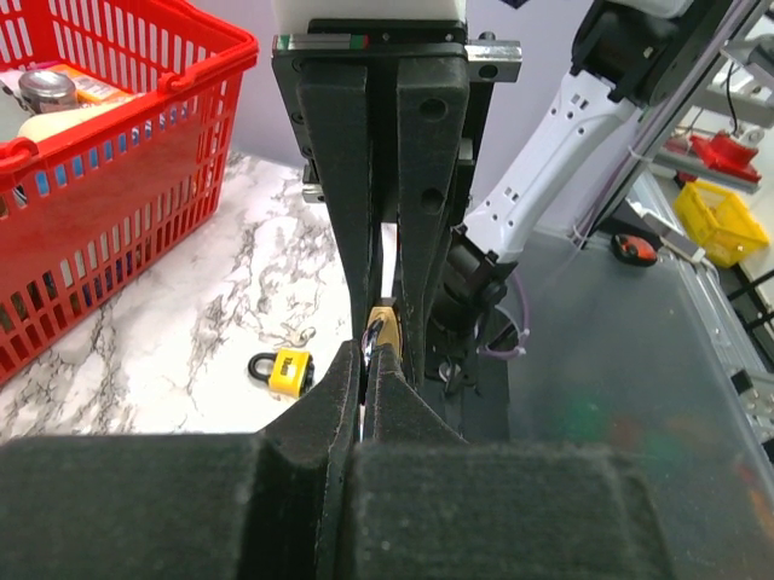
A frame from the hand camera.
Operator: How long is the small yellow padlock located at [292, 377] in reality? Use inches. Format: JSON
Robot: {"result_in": 2.7}
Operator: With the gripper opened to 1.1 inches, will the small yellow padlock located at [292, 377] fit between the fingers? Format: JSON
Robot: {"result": false}
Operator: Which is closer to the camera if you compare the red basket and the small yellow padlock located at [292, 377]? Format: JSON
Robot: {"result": "red basket"}
